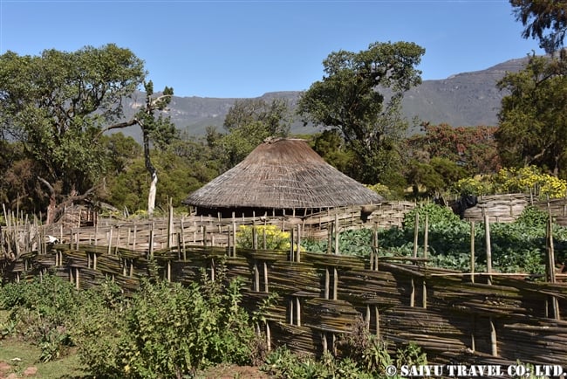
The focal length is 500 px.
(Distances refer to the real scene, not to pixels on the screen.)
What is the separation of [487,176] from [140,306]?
2131 cm

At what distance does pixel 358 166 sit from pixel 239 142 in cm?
738

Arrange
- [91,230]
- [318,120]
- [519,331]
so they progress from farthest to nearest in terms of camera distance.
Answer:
[318,120]
[91,230]
[519,331]

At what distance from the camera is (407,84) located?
25750mm

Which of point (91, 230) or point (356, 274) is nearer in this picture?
point (356, 274)

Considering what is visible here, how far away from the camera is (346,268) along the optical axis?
19.8 ft

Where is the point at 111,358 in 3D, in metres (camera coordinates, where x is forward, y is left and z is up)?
(5.98, 2.06, -2.02)

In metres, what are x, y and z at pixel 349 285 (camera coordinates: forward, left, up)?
(6.04, -0.79, -1.15)

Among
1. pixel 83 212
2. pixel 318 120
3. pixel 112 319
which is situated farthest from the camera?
pixel 318 120

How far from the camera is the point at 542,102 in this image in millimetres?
21719

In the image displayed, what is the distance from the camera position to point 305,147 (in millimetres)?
18531

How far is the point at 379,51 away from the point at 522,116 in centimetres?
741

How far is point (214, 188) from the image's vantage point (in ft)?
55.0

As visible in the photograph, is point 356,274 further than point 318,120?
No

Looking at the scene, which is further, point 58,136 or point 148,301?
point 58,136

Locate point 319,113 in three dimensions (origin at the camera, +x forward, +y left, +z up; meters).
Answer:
(26.16, -1.89, 3.99)

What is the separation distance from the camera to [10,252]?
38.1 ft

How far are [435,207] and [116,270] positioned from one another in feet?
30.7

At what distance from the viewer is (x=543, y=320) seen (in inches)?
185

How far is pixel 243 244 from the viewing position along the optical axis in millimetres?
8203

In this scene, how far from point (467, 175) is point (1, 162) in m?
24.3

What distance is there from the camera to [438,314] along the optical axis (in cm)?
536

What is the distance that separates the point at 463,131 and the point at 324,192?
29922 millimetres
